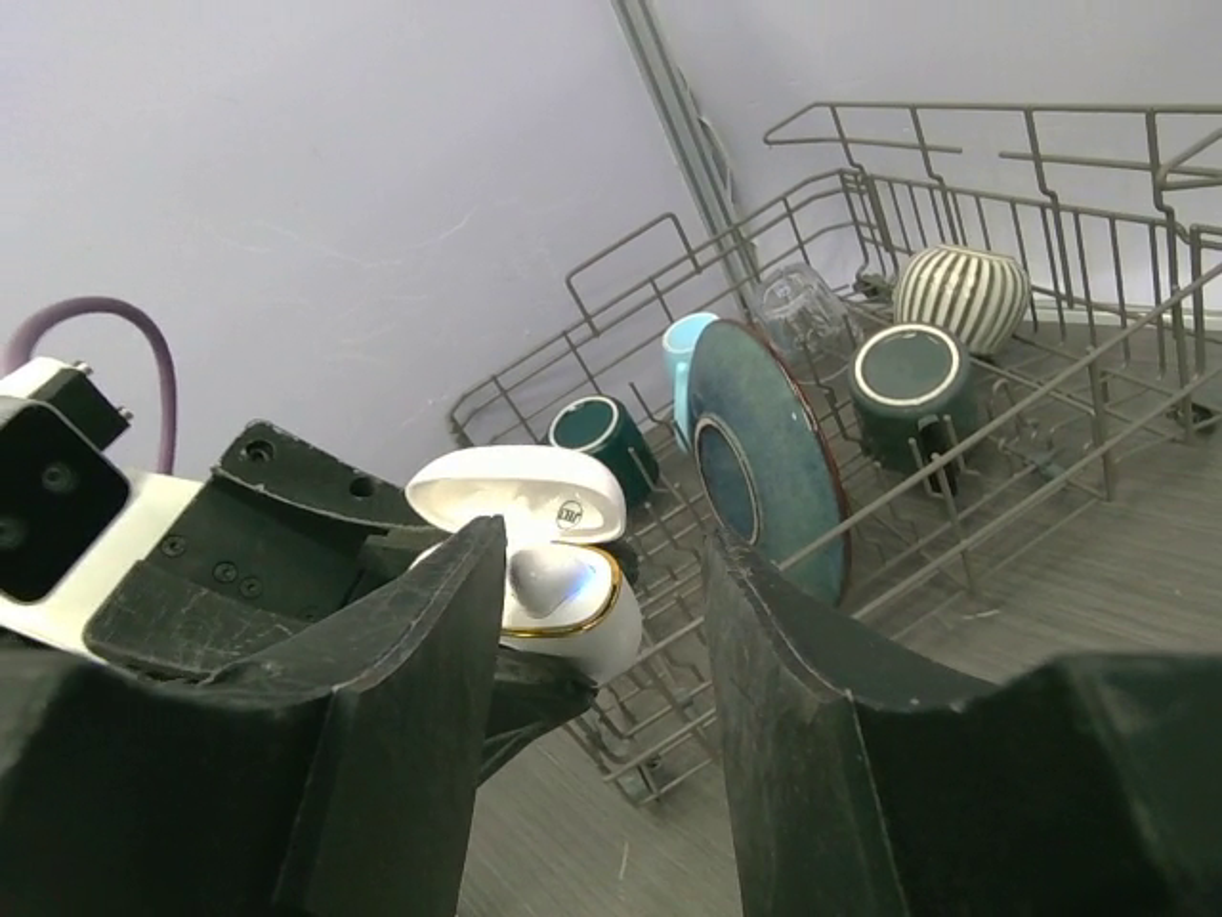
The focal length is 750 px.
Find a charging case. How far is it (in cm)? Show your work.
Location: (569, 602)
Endpoints: (484, 448), (628, 666)
Apparent size = √((628 - 484)² + (666 - 448)²) = 261 px
True size ≈ 5.6 cm
Depth = focal length · true size / apparent size = 750 · 5.6 / 261 = 16.1 cm
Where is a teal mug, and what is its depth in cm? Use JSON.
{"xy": [909, 381], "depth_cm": 52.2}
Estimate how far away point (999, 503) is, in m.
0.561
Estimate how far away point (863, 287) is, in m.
0.820
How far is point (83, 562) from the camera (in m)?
0.199
